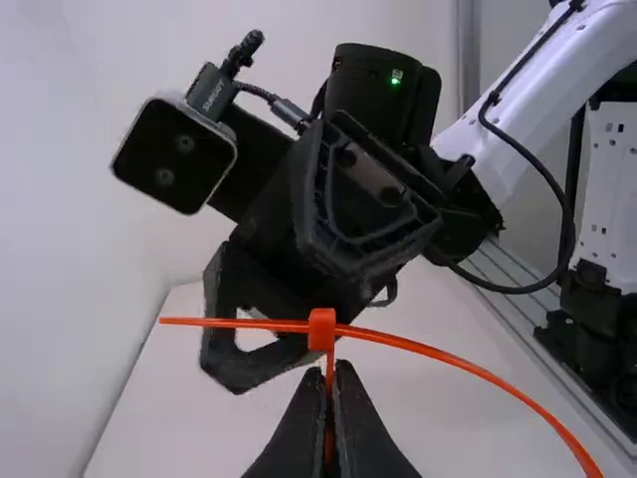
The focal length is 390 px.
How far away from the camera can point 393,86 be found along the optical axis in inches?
8.89

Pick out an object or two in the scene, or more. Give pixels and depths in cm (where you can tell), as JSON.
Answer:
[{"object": "small green light", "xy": [395, 80], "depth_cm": 22.5}, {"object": "thin plastic cable tie", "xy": [320, 330]}]

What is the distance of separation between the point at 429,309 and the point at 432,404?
229mm

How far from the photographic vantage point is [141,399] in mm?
643

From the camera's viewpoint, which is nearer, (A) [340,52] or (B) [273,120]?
(A) [340,52]

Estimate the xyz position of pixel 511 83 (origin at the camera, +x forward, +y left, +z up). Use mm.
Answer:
(296, -141, 123)

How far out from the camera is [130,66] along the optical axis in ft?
2.549

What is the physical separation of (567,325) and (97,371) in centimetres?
74.2

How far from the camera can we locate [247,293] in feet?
0.544

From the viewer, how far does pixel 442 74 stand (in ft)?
2.820

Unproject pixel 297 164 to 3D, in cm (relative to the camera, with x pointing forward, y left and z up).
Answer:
(13.9, 1.1, 2.8)

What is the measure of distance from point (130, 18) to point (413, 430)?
2.865 feet

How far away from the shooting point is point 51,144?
2.098ft

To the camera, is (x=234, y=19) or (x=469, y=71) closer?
(x=234, y=19)

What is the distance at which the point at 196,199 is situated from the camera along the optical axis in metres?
0.178

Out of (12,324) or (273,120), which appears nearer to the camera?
(12,324)

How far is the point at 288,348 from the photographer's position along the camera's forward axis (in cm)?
13.7

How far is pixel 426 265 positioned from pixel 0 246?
76.1cm
